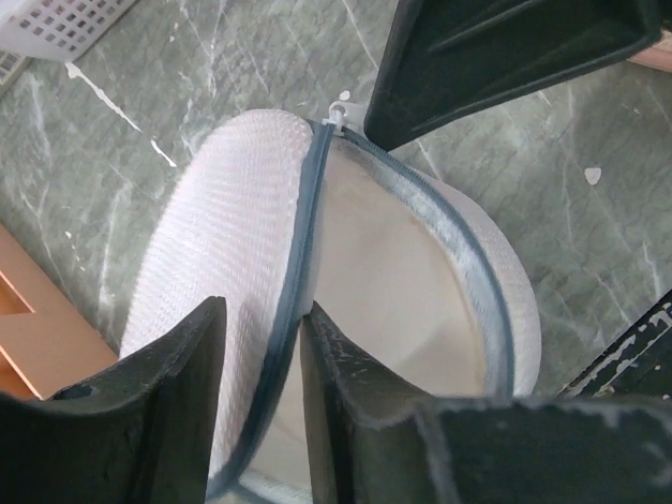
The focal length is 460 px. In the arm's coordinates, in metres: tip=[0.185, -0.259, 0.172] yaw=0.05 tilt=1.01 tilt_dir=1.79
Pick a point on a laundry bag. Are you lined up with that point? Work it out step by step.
Laundry bag: at (303, 221)
Going straight down, the gripper lands at: (262, 306)
Error right in the image: about 0.016 m
Error up in the image: about 0.024 m
Image right, in the arm's axes = (cos(yaw), sin(yaw)) = (cos(0.05), sin(0.05)) = (0.999, 0.050)
Image up, in the arm's axes = (-sin(yaw), cos(yaw)) = (-0.050, 0.999)
Move = error right * image right + error up * image up = 0.016 * (0.999, 0.050) + 0.024 * (-0.050, 0.999) = (0.015, 0.025) m
Target = tip + move = (0.185, -0.259) + (0.015, 0.025) = (0.200, -0.234) m
Distance to move = sqrt(0.015^2 + 0.025^2) = 0.029 m
Lined up (within 0.02 m)? 0.029 >= 0.02, so no
